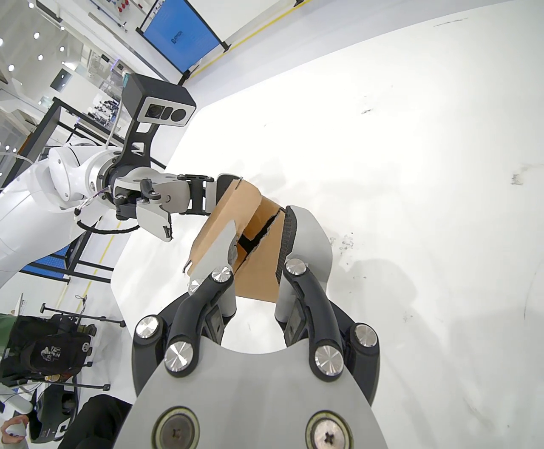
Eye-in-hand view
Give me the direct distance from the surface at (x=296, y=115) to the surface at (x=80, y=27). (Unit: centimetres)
444.0cm
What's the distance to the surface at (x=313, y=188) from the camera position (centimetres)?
24.2cm
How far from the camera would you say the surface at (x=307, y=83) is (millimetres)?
339mm
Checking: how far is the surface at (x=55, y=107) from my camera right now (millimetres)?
881mm
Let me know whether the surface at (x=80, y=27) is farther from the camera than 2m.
Yes
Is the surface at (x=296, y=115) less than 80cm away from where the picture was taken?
Yes
